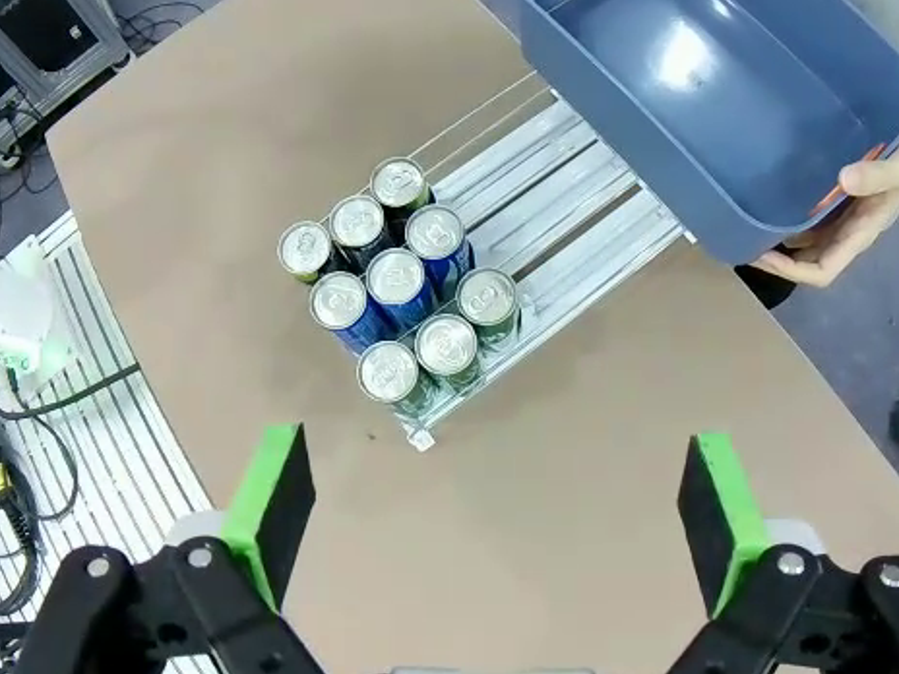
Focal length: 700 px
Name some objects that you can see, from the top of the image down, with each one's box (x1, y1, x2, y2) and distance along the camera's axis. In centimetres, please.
1. metal rack: [397, 72, 684, 451]; 76.0 cm
2. soda can: [370, 157, 436, 236]; 64.5 cm
3. soda can: [329, 196, 391, 273]; 63.2 cm
4. soda can: [405, 205, 475, 300]; 61.0 cm
5. soda can: [277, 221, 343, 285]; 62.8 cm
6. soda can: [366, 248, 434, 333]; 59.5 cm
7. soda can: [457, 269, 521, 349]; 58.5 cm
8. soda can: [310, 271, 391, 354]; 59.0 cm
9. soda can: [415, 314, 480, 393]; 57.2 cm
10. soda can: [356, 341, 438, 420]; 56.7 cm

